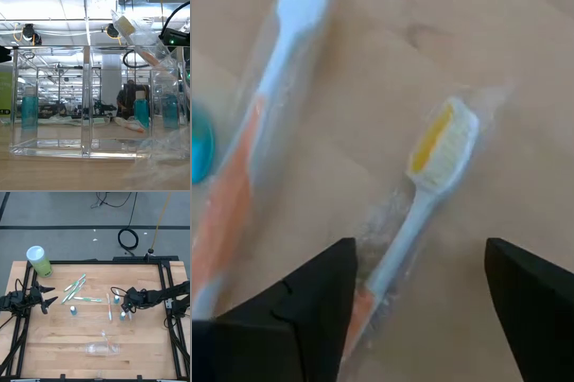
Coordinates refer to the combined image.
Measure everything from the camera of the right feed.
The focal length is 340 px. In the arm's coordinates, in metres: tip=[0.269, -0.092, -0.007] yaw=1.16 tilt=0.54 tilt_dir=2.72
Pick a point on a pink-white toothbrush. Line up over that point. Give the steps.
Pink-white toothbrush: at (444, 157)
Spot straight below the gripper: (419, 251)
Error right in the picture ≈ 0.010 m
Error up in the picture ≈ 0.030 m
Picture right, in the arm's axes = (cos(yaw), sin(yaw)) = (cos(1.16), sin(1.16)) = (0.399, 0.917)
Picture up, in the arm's axes = (-sin(yaw), cos(yaw)) = (-0.917, 0.399)
Move = error right · picture right + error up · picture up = 0.010 · (0.399, 0.917) + 0.030 · (-0.917, 0.399) = (-0.024, 0.021) m
Target = tip + move = (0.269, -0.092) + (-0.024, 0.021) = (0.245, -0.071) m
Length of the move = √((-0.024)² + 0.021²) = 0.032 m
Already lined up (within 0.02 m)? 0.032 ≥ 0.02, so no
